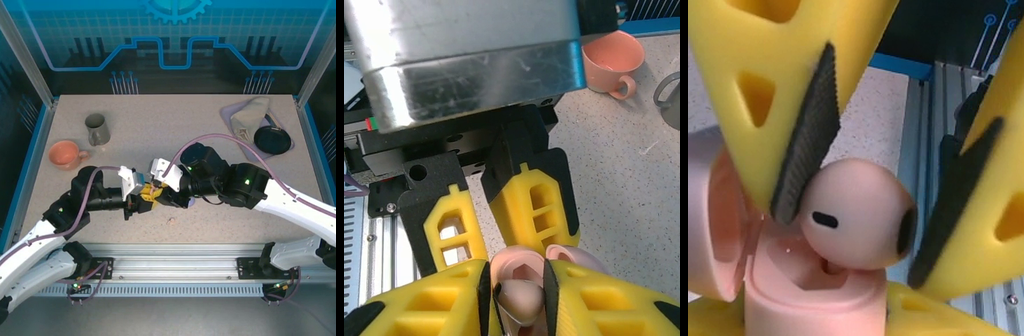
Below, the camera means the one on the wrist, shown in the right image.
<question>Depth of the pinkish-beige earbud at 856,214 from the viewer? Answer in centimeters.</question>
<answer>It's about 5.9 centimeters away.</answer>
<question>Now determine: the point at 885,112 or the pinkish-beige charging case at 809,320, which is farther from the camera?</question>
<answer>The point at 885,112, I'd say.</answer>
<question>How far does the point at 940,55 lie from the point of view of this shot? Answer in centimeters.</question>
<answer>It's roughly 75.2 centimeters from the lens.</answer>
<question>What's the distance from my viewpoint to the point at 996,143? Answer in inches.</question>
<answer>Roughly 1.9 inches.</answer>
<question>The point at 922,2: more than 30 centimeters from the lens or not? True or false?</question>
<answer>True</answer>
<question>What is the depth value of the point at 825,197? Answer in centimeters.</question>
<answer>It's 6.0 centimeters away.</answer>
